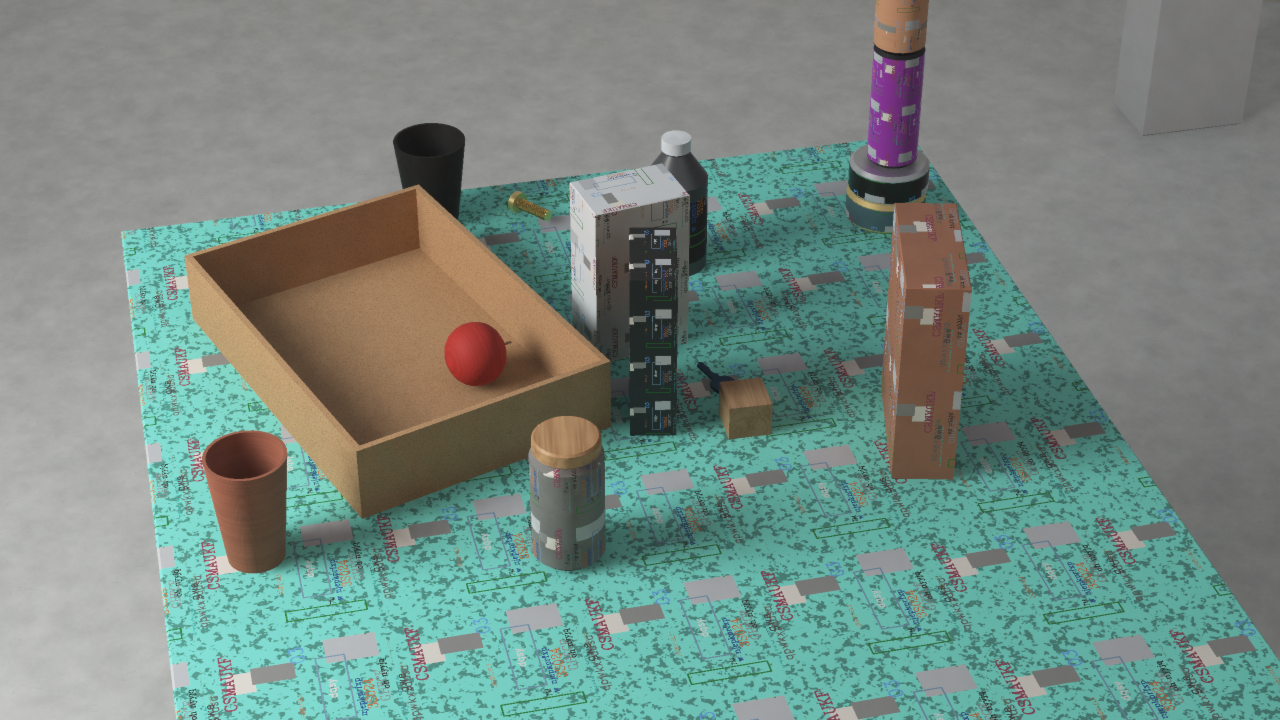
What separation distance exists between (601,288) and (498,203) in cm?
33.9

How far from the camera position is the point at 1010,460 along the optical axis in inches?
83.28

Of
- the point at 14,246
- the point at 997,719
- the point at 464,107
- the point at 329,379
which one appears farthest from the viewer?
the point at 464,107

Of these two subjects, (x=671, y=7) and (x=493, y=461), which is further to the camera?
(x=671, y=7)

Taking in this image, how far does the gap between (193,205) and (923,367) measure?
216.0cm

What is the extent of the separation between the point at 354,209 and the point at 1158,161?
2.085 meters

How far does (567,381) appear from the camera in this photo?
2.098 metres

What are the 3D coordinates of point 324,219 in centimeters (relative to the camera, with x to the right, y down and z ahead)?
(-32.0, -14.2, 232.9)

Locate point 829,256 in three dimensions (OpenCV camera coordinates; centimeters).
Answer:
(19.8, -10.8, 240.6)

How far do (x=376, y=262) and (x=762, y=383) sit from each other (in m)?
0.471

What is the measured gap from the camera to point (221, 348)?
2255 mm

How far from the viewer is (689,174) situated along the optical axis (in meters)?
2.317

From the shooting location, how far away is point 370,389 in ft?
7.228

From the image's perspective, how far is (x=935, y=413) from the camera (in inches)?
80.67

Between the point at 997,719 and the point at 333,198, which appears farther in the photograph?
the point at 333,198

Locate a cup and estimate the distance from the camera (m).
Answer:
(249,497), 1.925 m

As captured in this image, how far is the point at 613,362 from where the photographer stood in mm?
2246

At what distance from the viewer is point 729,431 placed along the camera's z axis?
2.137 meters
